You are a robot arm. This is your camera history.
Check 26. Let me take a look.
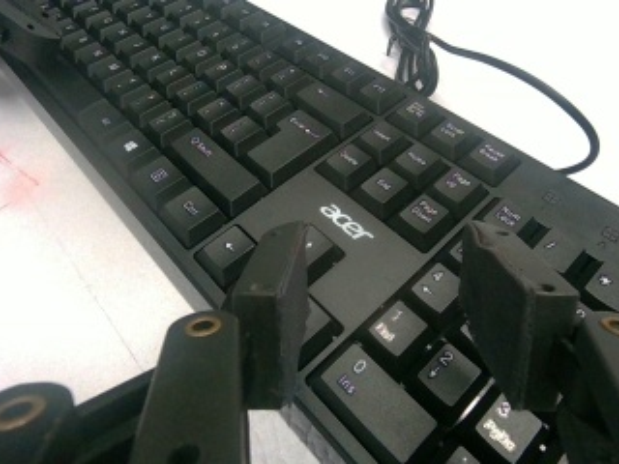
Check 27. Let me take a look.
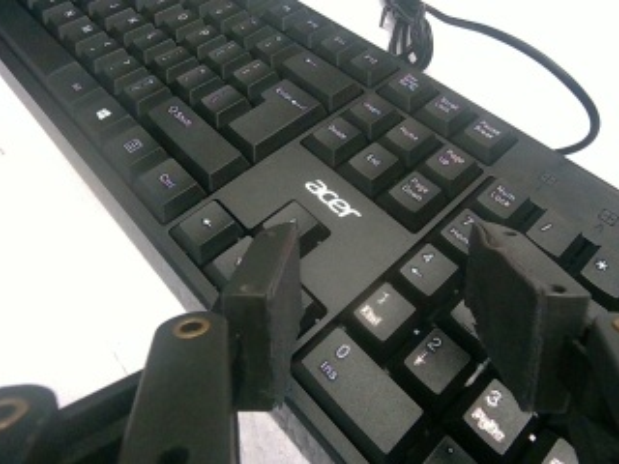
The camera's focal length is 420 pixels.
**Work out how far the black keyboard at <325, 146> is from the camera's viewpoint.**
15.2 cm.

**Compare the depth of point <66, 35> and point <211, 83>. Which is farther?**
Point <66, 35>.

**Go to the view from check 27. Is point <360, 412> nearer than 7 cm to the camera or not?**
No.

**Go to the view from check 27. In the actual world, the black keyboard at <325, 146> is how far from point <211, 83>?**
6.0 cm.

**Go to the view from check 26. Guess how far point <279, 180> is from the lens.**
16.5 cm.

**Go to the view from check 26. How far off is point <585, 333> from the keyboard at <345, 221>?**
9.7 cm.

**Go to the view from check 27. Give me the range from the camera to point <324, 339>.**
11.4 cm.

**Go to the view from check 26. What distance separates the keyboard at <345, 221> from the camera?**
15.2 cm.

